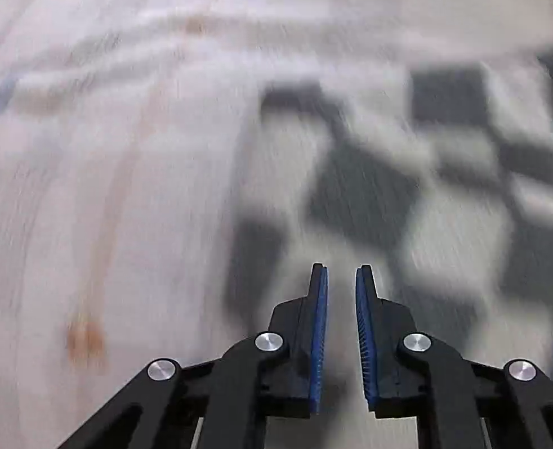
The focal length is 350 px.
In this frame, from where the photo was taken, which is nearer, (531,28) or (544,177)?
(544,177)

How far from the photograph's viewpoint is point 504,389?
5.9cm

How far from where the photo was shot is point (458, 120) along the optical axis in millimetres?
148

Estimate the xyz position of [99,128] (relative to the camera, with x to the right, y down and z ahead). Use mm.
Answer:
(-111, -55, 187)

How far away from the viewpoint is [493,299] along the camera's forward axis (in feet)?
0.40

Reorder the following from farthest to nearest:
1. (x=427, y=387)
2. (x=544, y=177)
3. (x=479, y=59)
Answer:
1. (x=479, y=59)
2. (x=544, y=177)
3. (x=427, y=387)

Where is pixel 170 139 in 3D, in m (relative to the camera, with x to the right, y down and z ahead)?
(-0.058, -0.044, 0.177)

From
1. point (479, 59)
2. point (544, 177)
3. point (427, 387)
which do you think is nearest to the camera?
point (427, 387)

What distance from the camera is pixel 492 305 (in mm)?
123

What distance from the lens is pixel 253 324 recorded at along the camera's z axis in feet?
0.46

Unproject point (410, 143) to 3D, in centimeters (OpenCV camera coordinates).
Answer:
(6.1, -3.7, 14.8)

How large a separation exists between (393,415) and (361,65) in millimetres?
170

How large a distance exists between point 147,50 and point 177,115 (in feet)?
0.22

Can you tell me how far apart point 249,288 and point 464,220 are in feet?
0.32

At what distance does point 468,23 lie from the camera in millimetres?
177

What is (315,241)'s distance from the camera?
0.466 ft

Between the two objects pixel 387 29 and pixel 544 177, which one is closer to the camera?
pixel 544 177

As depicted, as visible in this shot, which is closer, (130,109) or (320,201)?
(320,201)

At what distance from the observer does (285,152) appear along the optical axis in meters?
0.16

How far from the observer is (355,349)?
4.98 inches

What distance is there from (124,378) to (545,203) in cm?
22.2

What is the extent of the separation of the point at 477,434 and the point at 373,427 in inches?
3.09

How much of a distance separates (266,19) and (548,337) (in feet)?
0.79
